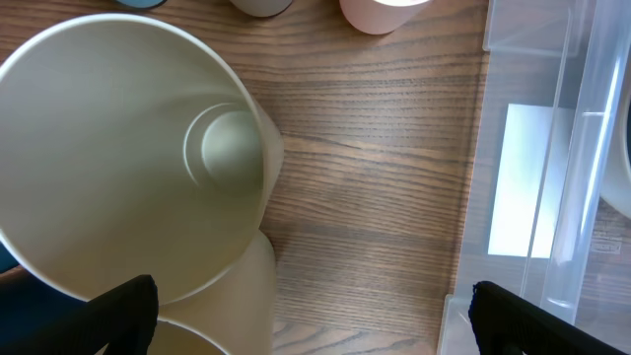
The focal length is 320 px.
**Question:** Right or left: which way to slide the gripper toward the beige tapered cup at <141, 142>?
**Answer:** left

**Question:** Right or left: which way to slide the gripper toward the container at <535, 249>?
**Answer:** right

**Question:** How far ahead along the tool axis is the beige tapered cup at <141, 142> from the TCP?
**Answer:** around 101 mm

**Question:** Along the gripper's pointing direction, would the container at <535, 249> lie beyond a 300 mm advance?
**Answer:** no

